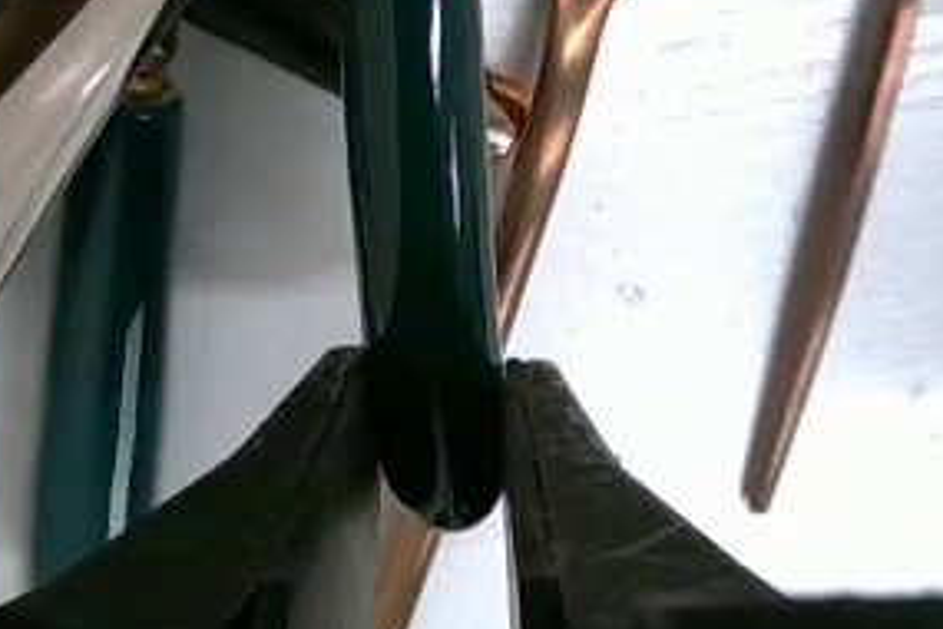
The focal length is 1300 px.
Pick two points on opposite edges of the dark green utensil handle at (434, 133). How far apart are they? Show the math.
Physical size ≈ 1.3 cm
Edges: (350, 138), (485, 130)
Size in the image = sqrt((485 - 350)^2 + (138 - 130)^2) = 135 px
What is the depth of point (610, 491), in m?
0.10
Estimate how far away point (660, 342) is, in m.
0.17
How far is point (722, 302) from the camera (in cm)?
17.1
